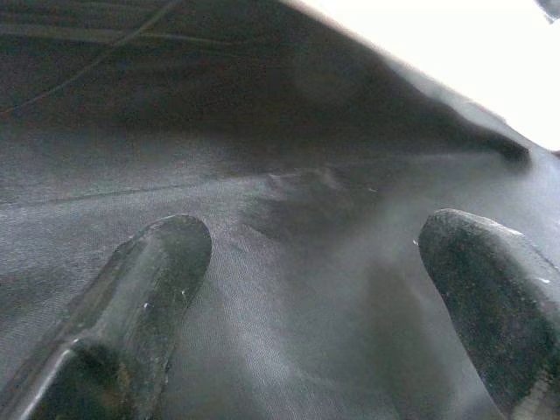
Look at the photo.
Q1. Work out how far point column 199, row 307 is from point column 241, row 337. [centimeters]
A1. 1.4 cm

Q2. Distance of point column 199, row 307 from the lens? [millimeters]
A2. 98 mm

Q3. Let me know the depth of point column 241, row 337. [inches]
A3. 3.8 in

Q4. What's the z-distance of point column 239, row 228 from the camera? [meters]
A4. 0.122 m

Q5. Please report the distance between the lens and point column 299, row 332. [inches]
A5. 4.1 in

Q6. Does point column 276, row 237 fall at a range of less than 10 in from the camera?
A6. Yep

